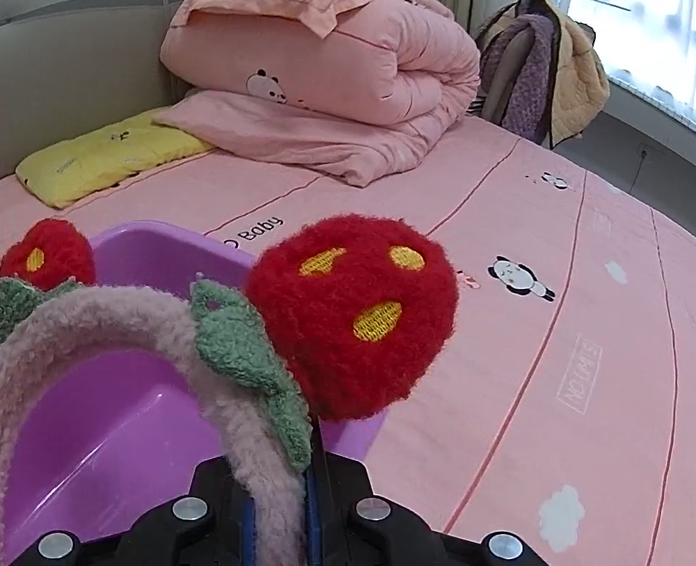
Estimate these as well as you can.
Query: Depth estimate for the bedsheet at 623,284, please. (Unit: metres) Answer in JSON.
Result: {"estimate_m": 0.737}
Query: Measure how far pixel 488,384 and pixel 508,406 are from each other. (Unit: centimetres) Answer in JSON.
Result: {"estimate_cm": 3.7}
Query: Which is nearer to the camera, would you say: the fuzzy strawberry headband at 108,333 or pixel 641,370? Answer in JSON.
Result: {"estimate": "fuzzy strawberry headband at 108,333"}
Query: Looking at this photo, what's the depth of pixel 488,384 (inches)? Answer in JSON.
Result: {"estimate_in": 19.2}
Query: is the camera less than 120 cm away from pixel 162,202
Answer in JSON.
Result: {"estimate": true}
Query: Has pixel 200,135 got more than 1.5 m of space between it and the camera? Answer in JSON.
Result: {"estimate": false}
